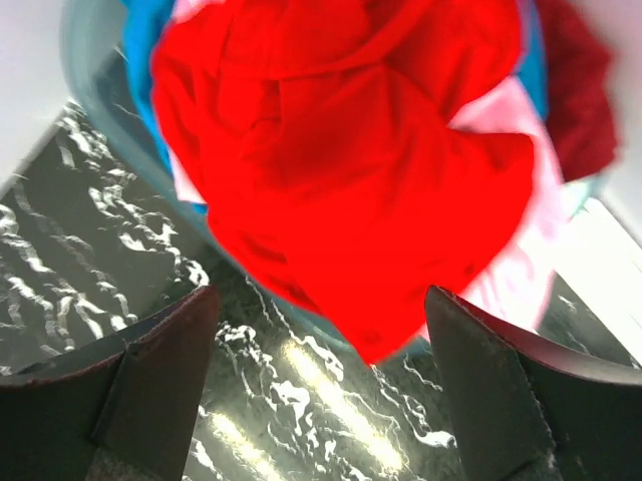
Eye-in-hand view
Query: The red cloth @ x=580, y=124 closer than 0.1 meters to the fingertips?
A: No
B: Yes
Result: A
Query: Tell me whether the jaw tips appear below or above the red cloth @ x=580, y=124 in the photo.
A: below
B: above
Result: A
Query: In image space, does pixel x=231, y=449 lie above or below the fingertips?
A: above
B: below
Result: B
